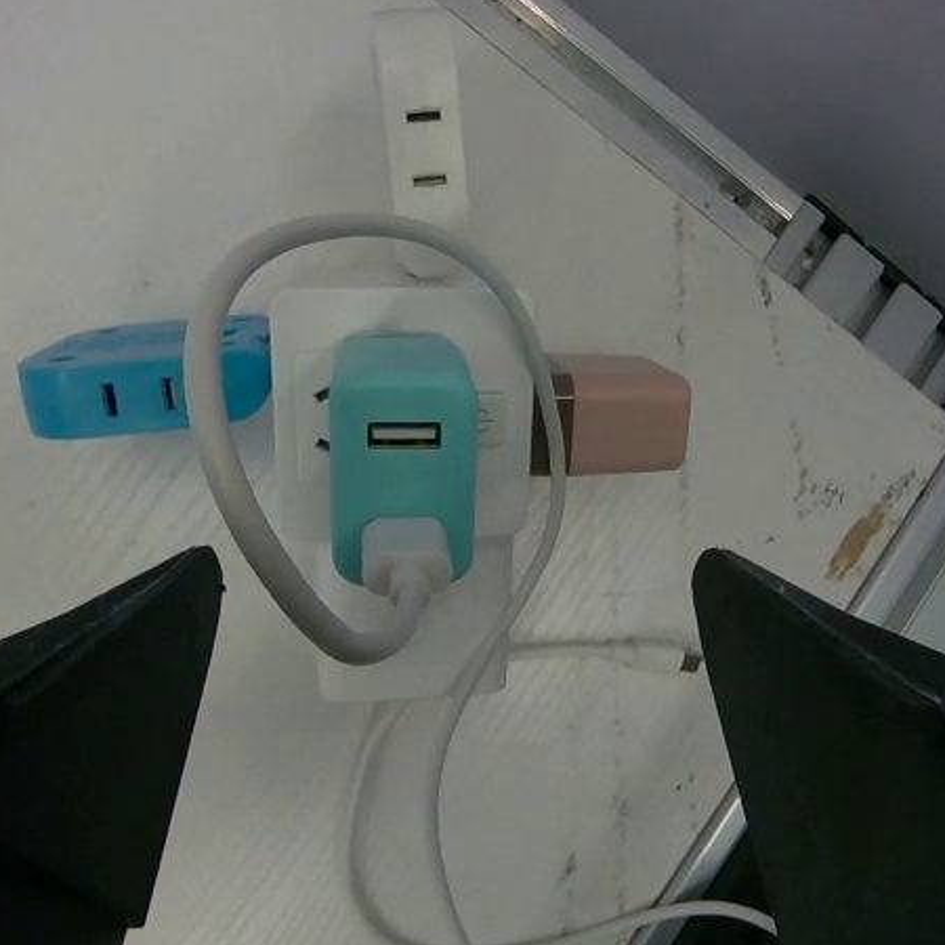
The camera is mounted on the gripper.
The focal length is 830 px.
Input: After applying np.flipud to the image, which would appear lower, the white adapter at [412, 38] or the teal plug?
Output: the white adapter
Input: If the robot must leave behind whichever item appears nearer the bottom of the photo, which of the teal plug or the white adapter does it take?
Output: the white adapter
